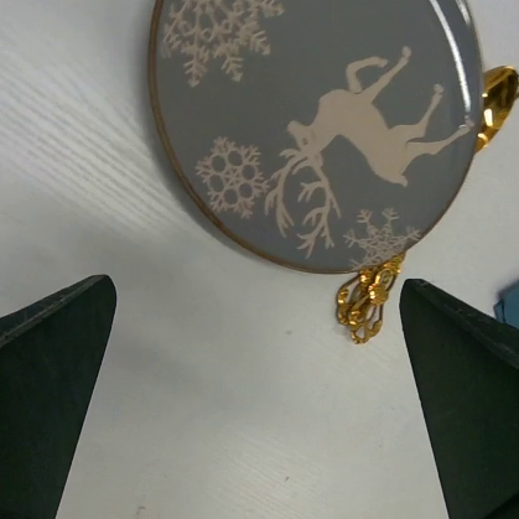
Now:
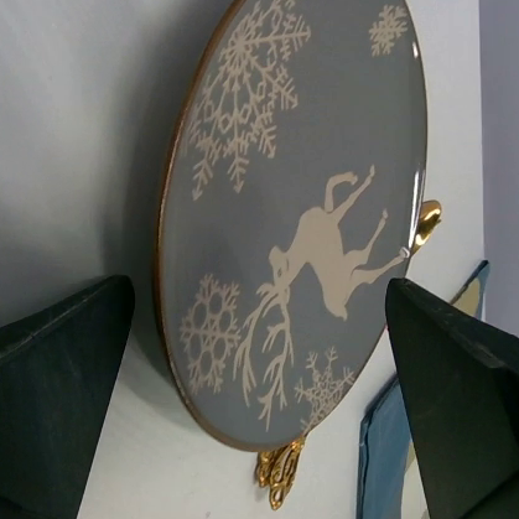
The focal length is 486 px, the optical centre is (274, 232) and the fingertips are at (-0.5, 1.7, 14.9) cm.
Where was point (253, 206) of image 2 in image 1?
[259, 90]
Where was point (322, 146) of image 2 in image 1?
[329, 39]
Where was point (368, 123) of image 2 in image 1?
[383, 11]
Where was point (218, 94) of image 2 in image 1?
[191, 17]
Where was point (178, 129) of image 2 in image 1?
[152, 42]
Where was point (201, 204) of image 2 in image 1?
[200, 89]
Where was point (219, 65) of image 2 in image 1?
out of view
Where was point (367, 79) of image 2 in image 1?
out of view
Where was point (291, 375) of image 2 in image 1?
[339, 225]
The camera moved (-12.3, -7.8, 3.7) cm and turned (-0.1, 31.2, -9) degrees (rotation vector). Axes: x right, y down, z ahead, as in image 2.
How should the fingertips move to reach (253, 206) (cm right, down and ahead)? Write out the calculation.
Match in image 1: (259, 90)
Lens distortion: small
With the camera's turn undone = (259, 90) rotated by (0.1, -31.2, 9) degrees = (-10, 40)
Parallax in x = -10 - 253 = -263 px
Pixels from centre = -10 - 274 = -284 px
Depth = (focal length * move right - pixels from centre * move ahead) / parallax = (486 * (-12.3) - (-284) * 3.7) / (-263) = (-5977.8 - (-1050.8)) / (-263) = -4927 / (-263) = 18.7 cm
Right of the camera = (x - centre x) * depth / focal length = (253 - 274) * 18.7 / 486 = -0.8 cm
Down from the camera = (y - centre y) * depth / focal length = (206 - 232) * 18.7 / 486 = -1.0 cm
From the fingertips = (right, down, depth) - fingertips = (-0.8, -1.0, 18.7) - (-0.5, 1.7, 14.9) = (-0.3, -2.7, 3.8) cm
Would closing now pinch that exact spot? no
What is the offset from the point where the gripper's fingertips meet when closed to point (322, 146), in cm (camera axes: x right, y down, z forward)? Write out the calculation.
Match in image 1: (329, 39)
Lens distortion: small
With the camera's turn undone = (329, 39) rotated by (0.1, -31.2, 9) degrees = (85, 13)
Parallax in x = 85 - 322 = -237 px
Pixels from centre = 85 - 274 = -189 px
Depth = (focal length * move right - pixels from centre * move ahead) / parallax = (486 * (-12.3) - (-189) * 3.7) / (-237) = (-5977.8 - (-699.3)) / (-237) = -5278.5 / (-237) = 22.3 cm
Right of the camera = (x - centre x) * depth / focal length = (322 - 274) * 22.3 / 486 = 2.2 cm
Down from the camera = (y - centre y) * depth / focal length = (146 - 232) * 22.3 / 486 = -3.9 cm
From the fingertips = (right, down, depth) - fingertips = (2.2, -3.9, 22.3) - (-0.5, 1.7, 14.9) = (2.7, -5.6, 7.4) cm
Would closing now pinch that exact spot? no
